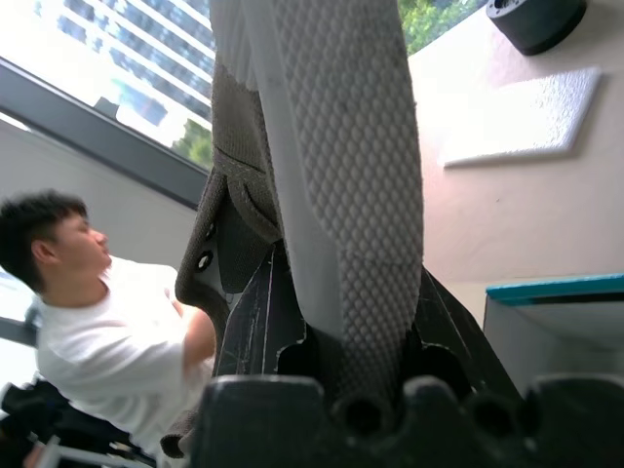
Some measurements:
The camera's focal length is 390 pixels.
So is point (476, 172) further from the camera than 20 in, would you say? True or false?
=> False
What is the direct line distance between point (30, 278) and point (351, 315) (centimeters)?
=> 101.0 cm
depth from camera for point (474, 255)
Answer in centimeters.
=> 35.7 cm
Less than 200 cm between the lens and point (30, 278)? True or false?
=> True
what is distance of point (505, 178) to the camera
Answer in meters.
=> 0.371 m
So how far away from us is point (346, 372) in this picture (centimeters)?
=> 6.1 cm
